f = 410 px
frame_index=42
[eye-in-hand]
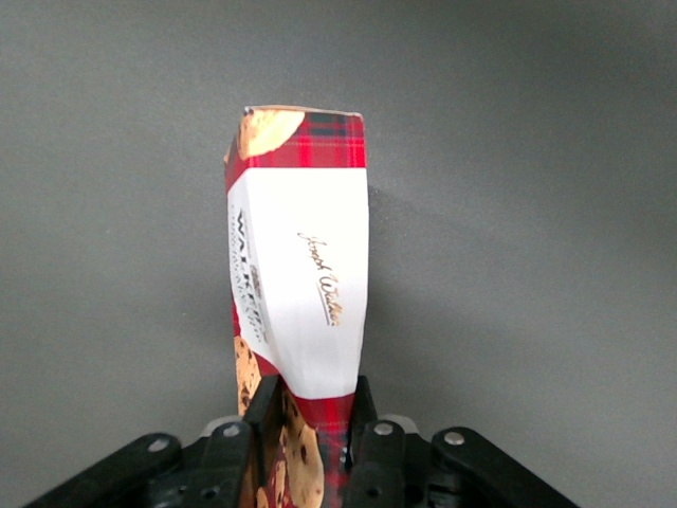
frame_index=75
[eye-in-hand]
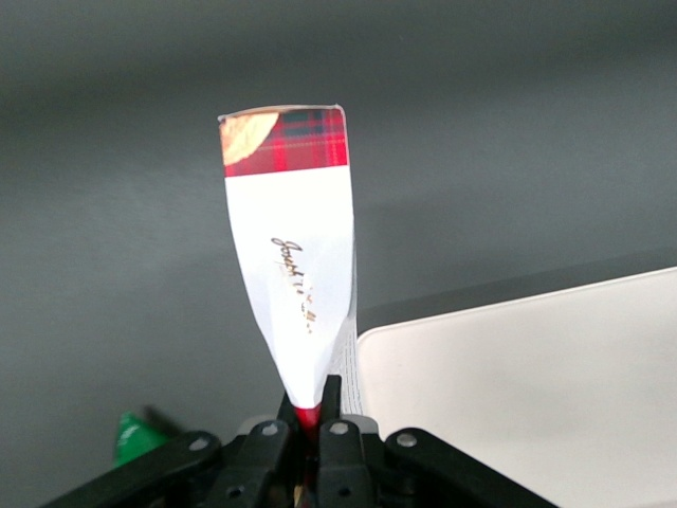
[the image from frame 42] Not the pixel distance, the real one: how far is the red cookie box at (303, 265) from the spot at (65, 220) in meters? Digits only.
0.165
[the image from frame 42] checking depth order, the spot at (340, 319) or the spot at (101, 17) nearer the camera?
spot at (340, 319)
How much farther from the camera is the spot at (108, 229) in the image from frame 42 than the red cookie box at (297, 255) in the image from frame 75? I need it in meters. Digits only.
0.090
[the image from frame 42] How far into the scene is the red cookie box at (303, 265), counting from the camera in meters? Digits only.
0.126
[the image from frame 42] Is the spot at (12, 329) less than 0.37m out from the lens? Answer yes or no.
yes
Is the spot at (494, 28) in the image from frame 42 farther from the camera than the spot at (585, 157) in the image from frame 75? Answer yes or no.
no
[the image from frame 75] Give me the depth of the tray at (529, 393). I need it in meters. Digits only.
0.434
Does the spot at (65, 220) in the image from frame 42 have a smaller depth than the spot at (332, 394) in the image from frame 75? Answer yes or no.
no
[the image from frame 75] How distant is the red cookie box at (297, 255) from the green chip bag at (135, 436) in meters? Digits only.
0.366
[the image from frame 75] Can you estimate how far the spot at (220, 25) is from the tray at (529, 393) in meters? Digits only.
0.488
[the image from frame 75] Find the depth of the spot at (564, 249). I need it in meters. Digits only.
0.422
